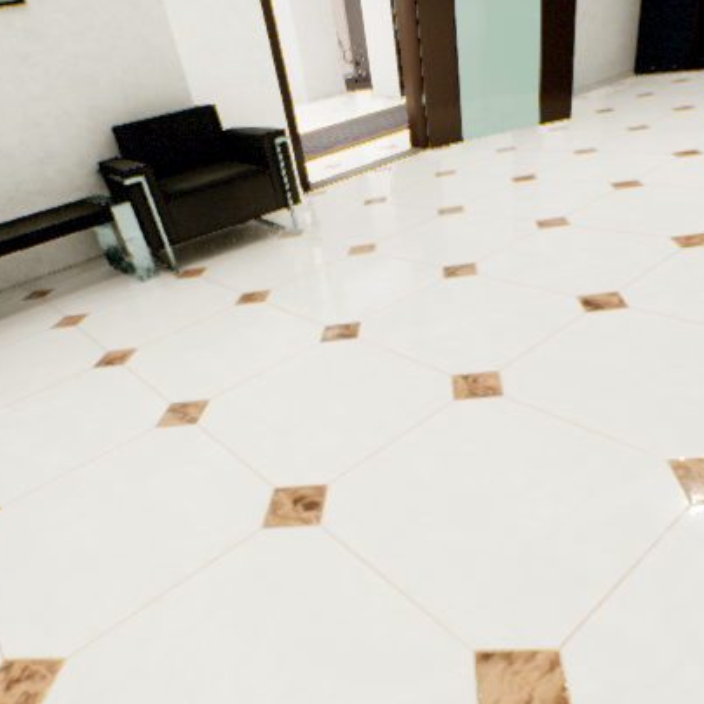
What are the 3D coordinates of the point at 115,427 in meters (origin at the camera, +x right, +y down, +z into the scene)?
(-0.87, 0.29, 2.05)

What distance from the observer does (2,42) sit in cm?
349

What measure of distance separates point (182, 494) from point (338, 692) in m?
0.83

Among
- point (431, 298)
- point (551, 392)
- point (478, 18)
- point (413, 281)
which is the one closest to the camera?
point (551, 392)

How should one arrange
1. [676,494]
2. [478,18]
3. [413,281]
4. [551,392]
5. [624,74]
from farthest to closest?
[624,74]
[478,18]
[413,281]
[551,392]
[676,494]

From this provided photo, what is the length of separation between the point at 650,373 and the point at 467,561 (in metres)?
0.95

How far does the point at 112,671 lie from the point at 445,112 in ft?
17.7

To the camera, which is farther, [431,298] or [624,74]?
[624,74]

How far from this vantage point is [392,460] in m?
1.60

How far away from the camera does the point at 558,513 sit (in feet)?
4.28

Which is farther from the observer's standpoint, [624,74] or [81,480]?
[624,74]

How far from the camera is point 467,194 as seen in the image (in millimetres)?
4005

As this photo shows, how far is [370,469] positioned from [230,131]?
3200 millimetres

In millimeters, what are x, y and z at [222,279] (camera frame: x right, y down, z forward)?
(-747, -392, 3332)

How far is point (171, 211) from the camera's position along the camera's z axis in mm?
3436

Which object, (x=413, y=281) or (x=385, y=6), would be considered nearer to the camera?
(x=413, y=281)

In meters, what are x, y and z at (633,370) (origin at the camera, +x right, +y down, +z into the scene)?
(0.91, 0.07, 1.79)

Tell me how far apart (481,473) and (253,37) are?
4.00m

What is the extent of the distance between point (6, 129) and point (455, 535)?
3.67 meters

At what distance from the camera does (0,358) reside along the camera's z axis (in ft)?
9.41

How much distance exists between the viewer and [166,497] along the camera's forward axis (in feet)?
5.36

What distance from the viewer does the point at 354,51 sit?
17220 mm

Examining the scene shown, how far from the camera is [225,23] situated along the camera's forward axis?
424 cm
